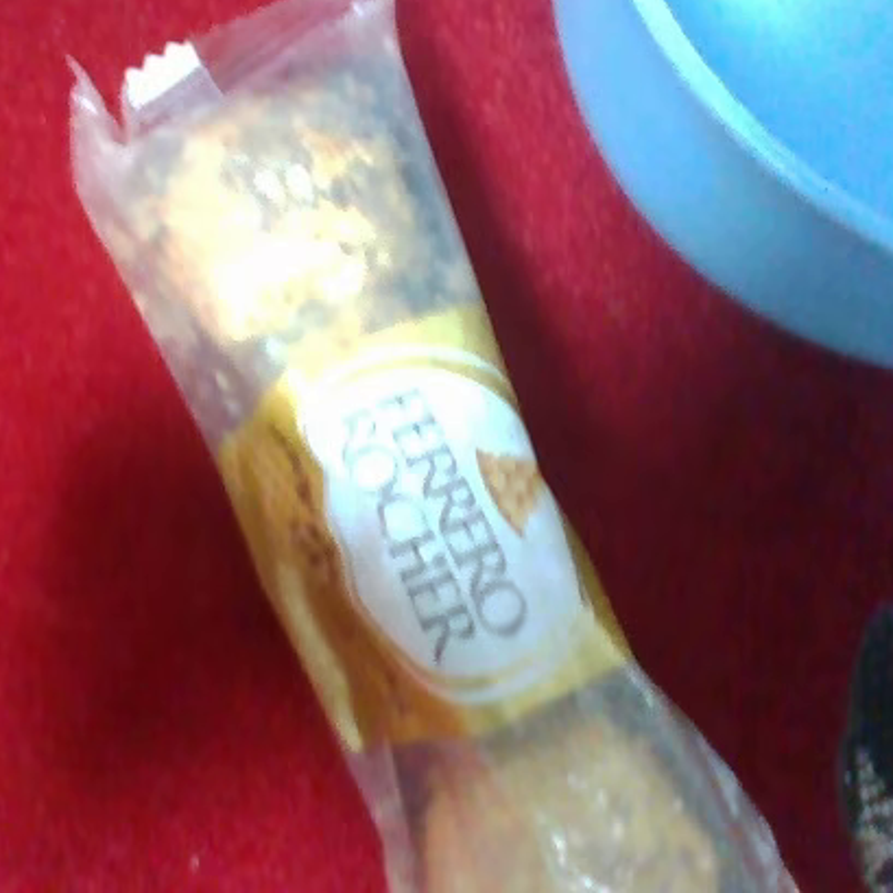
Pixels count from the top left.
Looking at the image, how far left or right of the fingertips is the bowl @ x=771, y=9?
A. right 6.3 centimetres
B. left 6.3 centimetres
A
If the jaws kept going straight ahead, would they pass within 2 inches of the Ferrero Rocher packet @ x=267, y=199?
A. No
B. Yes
B
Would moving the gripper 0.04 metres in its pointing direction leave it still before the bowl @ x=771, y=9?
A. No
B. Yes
B
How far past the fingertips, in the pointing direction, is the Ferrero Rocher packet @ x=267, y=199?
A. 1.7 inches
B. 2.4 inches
A
